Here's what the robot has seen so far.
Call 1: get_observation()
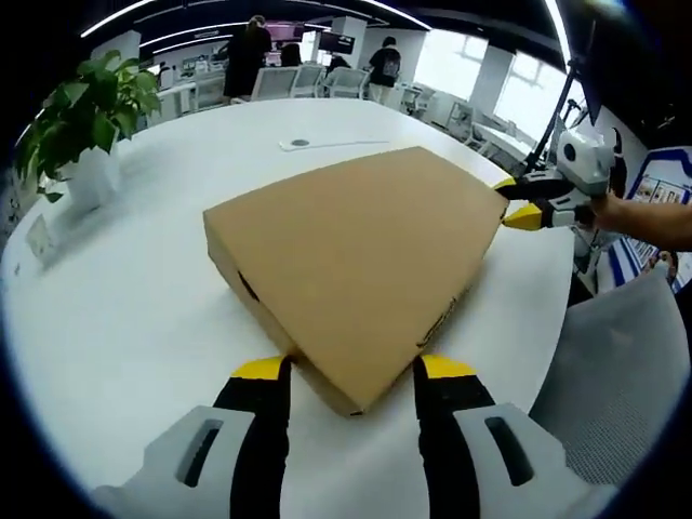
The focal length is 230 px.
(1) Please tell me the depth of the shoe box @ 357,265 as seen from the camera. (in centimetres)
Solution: 12.0 cm
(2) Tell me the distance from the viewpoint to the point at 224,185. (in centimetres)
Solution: 30.4 cm
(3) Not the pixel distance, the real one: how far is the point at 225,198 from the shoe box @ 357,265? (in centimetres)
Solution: 26.4 cm
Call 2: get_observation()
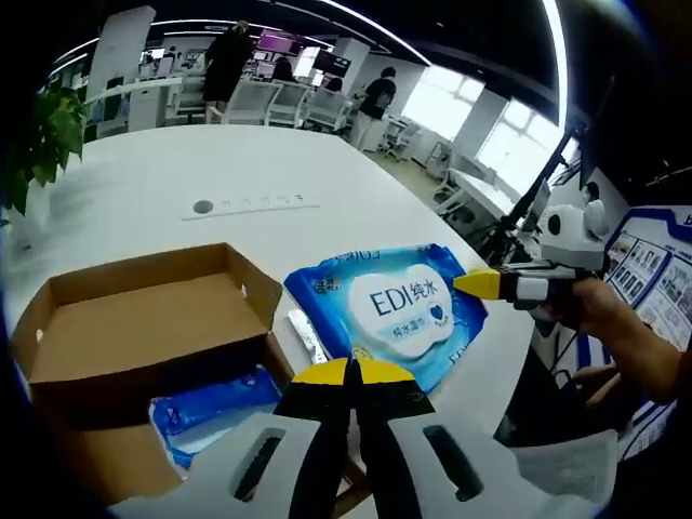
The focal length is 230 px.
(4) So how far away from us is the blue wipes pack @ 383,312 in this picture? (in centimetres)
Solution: 15.1 cm
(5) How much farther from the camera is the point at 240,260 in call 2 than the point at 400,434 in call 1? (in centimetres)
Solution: 8.4 cm
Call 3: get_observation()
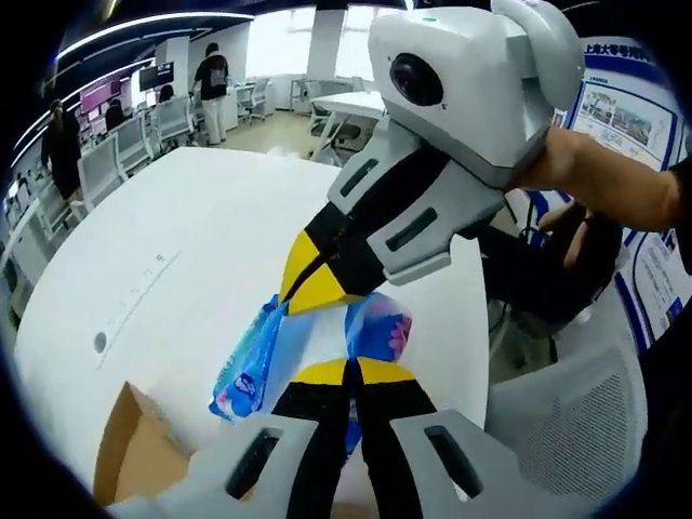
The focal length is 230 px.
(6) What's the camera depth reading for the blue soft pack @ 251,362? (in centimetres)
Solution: 10.9 cm
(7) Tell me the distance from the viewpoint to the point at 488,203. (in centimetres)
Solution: 8.1 cm
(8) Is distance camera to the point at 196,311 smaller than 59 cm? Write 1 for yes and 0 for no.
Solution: 1
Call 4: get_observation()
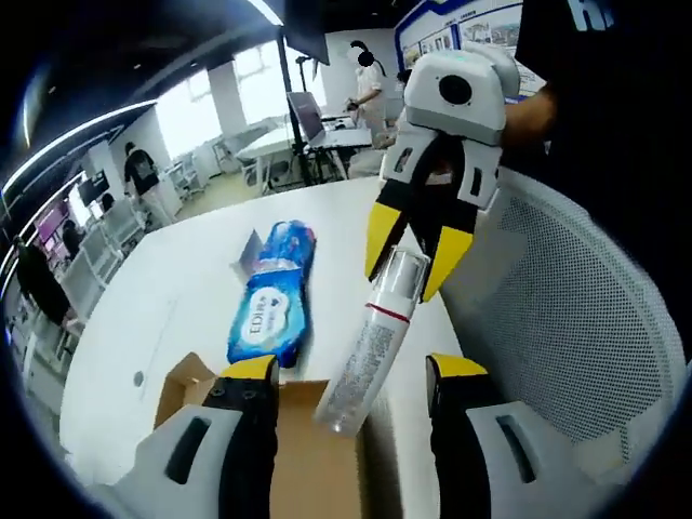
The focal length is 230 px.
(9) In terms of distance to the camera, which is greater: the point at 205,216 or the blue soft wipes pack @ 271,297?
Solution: the point at 205,216
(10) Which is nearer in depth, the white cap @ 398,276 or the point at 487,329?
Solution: the white cap @ 398,276
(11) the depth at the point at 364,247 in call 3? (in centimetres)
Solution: 10.7 cm
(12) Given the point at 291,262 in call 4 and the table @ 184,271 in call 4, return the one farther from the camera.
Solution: the table @ 184,271 in call 4
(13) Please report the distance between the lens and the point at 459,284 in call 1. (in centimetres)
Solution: 12.6 cm
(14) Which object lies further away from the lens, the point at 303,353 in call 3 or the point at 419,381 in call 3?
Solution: the point at 419,381 in call 3
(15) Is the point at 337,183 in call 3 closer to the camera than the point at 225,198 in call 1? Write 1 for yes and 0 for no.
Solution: 1
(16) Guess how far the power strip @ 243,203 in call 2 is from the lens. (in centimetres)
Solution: 39.9 cm
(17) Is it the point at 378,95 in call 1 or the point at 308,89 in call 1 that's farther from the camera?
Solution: the point at 378,95 in call 1
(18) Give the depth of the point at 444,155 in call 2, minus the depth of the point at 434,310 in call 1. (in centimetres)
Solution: 420.4 cm
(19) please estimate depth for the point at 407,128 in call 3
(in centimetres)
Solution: 10.2 cm
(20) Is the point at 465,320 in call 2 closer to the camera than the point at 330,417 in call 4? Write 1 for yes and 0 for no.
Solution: 0
